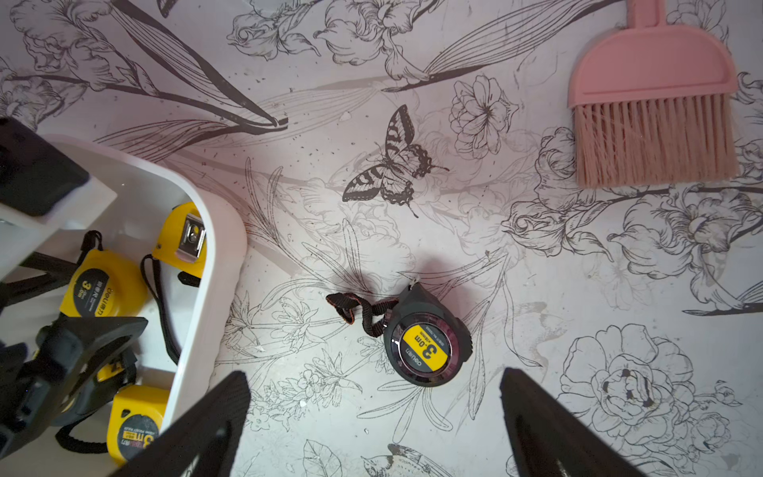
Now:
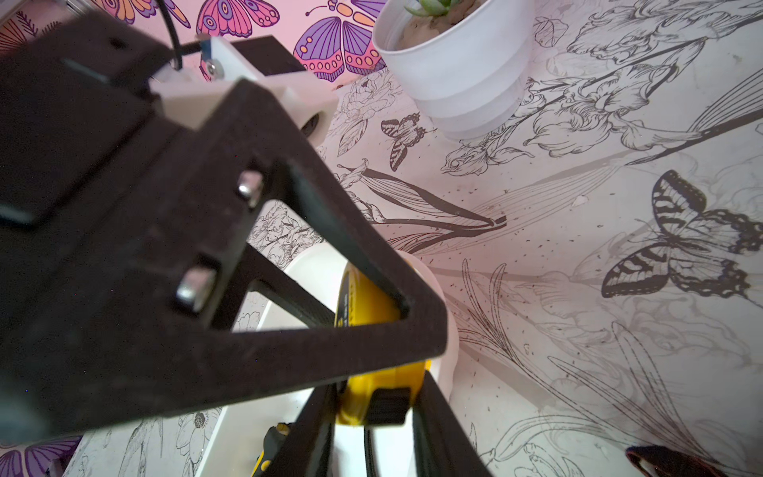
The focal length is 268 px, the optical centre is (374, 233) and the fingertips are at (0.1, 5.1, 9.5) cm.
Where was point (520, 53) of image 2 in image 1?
out of view
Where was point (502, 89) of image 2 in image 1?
out of view
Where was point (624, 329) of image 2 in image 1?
[349, 223]
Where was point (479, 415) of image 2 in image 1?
[251, 284]
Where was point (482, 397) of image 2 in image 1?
[255, 272]
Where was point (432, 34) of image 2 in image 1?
out of view
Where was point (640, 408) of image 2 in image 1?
[345, 270]
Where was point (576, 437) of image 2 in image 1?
[310, 290]
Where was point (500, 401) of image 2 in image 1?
[267, 274]
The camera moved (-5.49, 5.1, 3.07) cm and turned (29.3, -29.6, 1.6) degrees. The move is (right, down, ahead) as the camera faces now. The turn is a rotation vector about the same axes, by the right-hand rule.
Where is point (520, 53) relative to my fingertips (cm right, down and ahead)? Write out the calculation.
Same point in image 1: out of view, so can't triangulate
Depth by eye ≈ 21.2 cm
Right of the camera ≈ 11.6 cm
Down from the camera ≈ -13.3 cm
From the fingertips = (right, down, depth) − fingertips = (11.6, -13.3, 21.2) − (0.1, 5.1, 9.5) = (11.5, -18.4, 11.7) cm
Between the fingers? no
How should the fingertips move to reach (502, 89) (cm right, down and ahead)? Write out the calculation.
Same point in image 1: out of view, so can't triangulate
Depth by eye ≈ 22.6 cm
Right of the camera ≈ 10.8 cm
Down from the camera ≈ -11.3 cm
From the fingertips = (right, down, depth) − fingertips = (10.8, -11.3, 22.6) − (0.1, 5.1, 9.5) = (10.7, -16.4, 13.1) cm
Between the fingers? no
